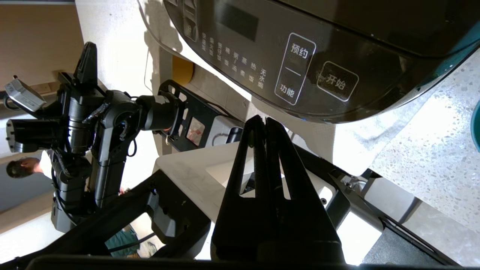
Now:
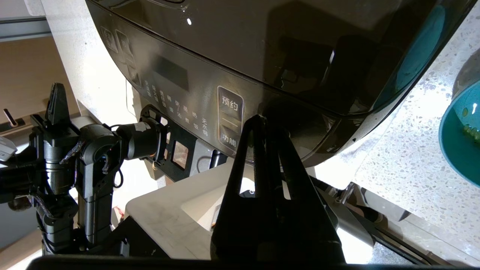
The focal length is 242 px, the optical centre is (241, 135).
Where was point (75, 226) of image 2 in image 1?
[85, 189]
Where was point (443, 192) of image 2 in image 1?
[460, 183]
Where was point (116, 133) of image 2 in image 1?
[135, 103]
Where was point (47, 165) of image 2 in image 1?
[70, 123]
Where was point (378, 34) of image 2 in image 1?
on the gripper
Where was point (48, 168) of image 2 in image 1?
[71, 126]
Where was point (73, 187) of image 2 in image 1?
[90, 149]
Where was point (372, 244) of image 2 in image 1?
[382, 230]
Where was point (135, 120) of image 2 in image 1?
[153, 94]
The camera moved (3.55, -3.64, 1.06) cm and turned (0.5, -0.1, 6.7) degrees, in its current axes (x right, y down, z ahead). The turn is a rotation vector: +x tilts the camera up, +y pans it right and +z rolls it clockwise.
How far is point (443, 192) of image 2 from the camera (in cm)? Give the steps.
In image 1: (460, 183)
Lens distortion: small
With the camera's turn undone = (460, 183) rotated by (-0.5, 0.1, -6.7) degrees = (465, 159)
Parallax in y = 159 - 192 = -33 px
Pixels from centre = 159 - 135 = 24 px
Depth = (focal length · move down - pixels from centre · move ahead) / parallax = (242 · (-3.64) - 24 · 1.06) / (-33) = (-880.88 - 25.44) / (-33) = -906.32 / (-33) = 27.5 cm
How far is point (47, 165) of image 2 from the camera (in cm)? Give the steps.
In image 1: (70, 123)
Lens distortion: small
With the camera's turn undone = (70, 123) rotated by (-0.5, 0.1, -6.7) degrees = (71, 145)
Parallax in x = 71 - 47 = 24 px
Pixels from centre = 71 - 241 = -170 px
Depth = (focal length · move right - pixels from centre · move ahead) / parallax = (242 · 3.55 - (-170) · 1.06) / 24 = (859.1 - (-180.2)) / 24 = 1039.3 / 24 = 43.3 cm
